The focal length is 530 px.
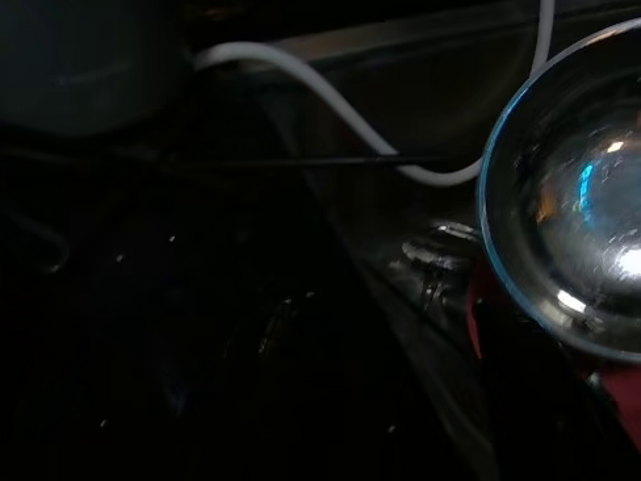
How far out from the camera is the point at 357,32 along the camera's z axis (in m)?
0.374

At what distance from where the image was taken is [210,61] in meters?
0.305

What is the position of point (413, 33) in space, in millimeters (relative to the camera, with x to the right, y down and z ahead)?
(69, -153, 386)

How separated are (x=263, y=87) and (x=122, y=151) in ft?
0.357

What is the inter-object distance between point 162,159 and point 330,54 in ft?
0.565

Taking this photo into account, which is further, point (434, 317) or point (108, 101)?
point (434, 317)

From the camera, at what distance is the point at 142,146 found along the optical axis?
0.250 m

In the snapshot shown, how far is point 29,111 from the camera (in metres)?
0.246

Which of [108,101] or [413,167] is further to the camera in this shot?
[413,167]

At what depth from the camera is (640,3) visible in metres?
0.422

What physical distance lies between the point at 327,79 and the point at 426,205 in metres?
0.160

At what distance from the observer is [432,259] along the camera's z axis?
1.569 feet

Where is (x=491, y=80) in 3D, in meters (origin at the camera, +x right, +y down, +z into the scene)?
(0.140, -0.131, 0.423)

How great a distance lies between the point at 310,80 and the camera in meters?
0.332

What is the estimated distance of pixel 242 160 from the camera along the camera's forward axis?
0.806 ft

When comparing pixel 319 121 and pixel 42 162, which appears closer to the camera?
pixel 42 162

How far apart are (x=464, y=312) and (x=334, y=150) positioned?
0.610ft

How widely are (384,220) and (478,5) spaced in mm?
188

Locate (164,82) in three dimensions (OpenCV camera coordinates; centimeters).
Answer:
(-7.8, -7.9, 26.6)

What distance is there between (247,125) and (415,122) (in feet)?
0.617

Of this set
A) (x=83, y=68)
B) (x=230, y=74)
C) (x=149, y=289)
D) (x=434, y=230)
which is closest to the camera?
(x=149, y=289)

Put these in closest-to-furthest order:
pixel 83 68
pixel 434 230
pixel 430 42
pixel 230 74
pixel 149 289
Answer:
pixel 149 289
pixel 83 68
pixel 230 74
pixel 430 42
pixel 434 230

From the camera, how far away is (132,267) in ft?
0.654
